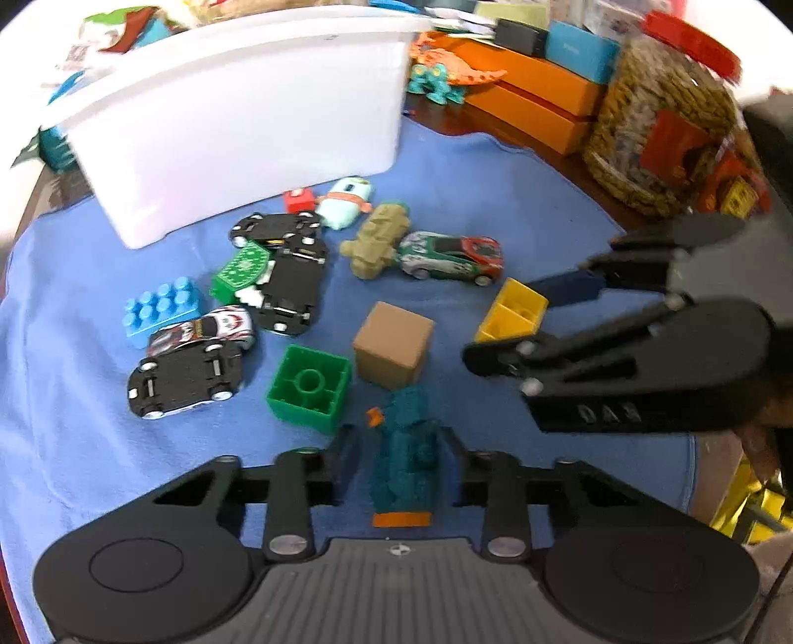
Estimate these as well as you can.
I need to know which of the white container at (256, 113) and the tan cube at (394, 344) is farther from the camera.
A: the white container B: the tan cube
A: the white container

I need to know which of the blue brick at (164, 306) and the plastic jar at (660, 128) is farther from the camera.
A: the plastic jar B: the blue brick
A: the plastic jar

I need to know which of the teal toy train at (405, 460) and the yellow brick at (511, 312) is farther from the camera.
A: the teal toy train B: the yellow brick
B: the yellow brick

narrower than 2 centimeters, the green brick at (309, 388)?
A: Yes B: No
B: No

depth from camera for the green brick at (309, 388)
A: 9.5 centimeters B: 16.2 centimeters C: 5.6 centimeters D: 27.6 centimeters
B: 16.2 centimeters

